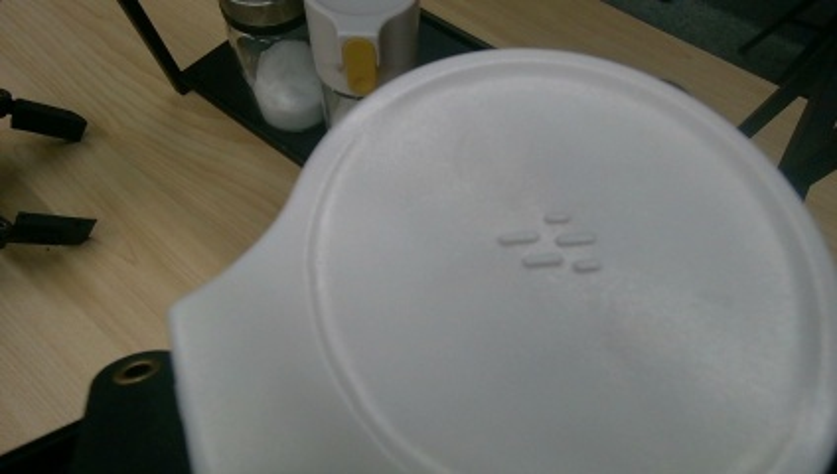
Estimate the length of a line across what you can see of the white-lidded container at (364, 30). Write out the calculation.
Real span ≈ 5.5 cm
Edge pixels: (314, 62), (415, 62)
Apparent span = 415 - 314 = 101 px
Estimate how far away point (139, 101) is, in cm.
35.7
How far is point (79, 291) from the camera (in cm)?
28.4
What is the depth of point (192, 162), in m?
0.333
